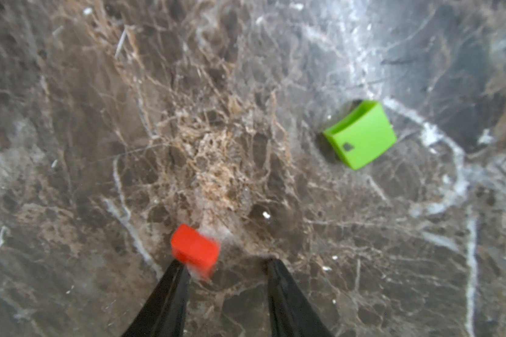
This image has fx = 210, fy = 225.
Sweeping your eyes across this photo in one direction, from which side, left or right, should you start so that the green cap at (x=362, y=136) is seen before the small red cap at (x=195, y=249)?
right
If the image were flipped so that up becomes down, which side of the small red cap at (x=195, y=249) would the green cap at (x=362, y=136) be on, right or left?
right
